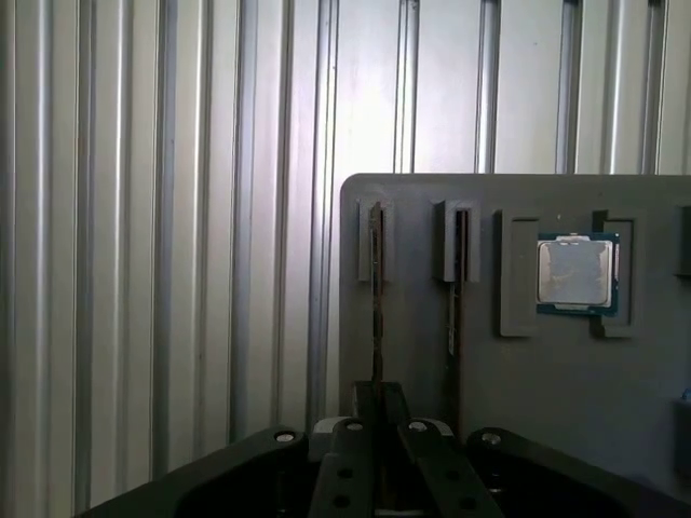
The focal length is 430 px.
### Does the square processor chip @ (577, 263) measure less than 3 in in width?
yes

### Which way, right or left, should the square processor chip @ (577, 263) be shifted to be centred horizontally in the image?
left

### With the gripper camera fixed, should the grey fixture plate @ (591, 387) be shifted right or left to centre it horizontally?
left

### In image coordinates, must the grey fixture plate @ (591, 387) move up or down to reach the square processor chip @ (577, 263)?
up

